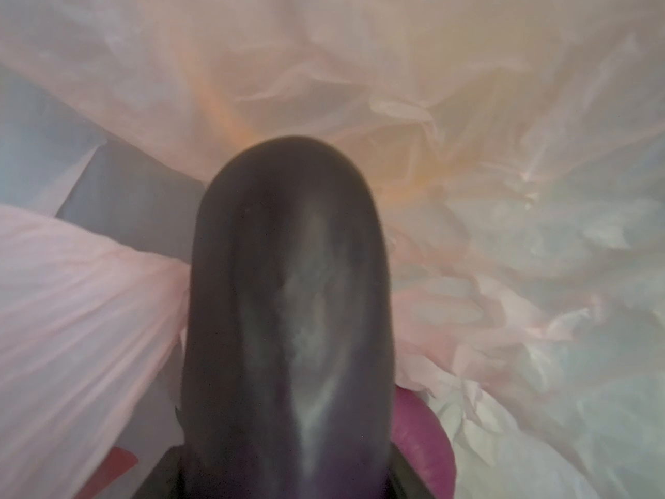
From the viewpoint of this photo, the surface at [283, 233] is 67 mm away.
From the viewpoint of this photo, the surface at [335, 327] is 67 mm away.
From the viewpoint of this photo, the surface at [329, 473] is 61 mm away.
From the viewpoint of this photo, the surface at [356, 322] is 69 mm away.
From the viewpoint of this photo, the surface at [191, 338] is 71 mm away.
